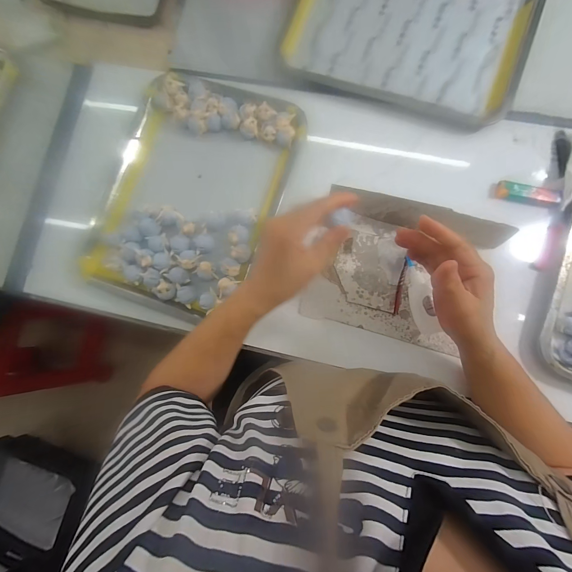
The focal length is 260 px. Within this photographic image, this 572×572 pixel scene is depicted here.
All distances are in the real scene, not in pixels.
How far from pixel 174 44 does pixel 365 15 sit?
1.022 ft

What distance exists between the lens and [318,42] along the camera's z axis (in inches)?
16.53

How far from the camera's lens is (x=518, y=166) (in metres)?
0.387

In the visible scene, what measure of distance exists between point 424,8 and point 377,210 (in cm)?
34.4

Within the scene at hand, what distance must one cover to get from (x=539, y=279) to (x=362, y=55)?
1.374 feet

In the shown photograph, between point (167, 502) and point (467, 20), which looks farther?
point (467, 20)

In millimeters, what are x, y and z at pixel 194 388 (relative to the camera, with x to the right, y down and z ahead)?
(-103, 117, 300)

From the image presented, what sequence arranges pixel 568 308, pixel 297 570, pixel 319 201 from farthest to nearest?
pixel 568 308 > pixel 319 201 > pixel 297 570

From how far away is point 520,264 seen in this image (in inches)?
14.69

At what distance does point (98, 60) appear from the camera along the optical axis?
461 millimetres

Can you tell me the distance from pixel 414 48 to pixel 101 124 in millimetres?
536

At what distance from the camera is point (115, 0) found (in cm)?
45.3

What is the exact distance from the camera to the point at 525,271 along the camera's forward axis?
0.366 meters

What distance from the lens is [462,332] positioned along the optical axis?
0.267m

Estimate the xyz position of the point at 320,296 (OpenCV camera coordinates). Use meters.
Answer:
(0.050, 0.014, 0.376)

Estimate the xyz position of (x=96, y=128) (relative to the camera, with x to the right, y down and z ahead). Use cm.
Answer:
(-33.5, -27.9, 46.7)

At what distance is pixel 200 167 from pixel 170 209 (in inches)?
3.35

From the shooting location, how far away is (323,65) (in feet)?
1.353

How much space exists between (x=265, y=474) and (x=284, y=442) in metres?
0.029

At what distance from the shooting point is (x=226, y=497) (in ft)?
0.510

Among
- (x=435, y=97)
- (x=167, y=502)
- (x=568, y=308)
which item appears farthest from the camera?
(x=435, y=97)

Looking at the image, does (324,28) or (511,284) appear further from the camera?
(324,28)

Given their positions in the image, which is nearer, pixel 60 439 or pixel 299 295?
pixel 299 295
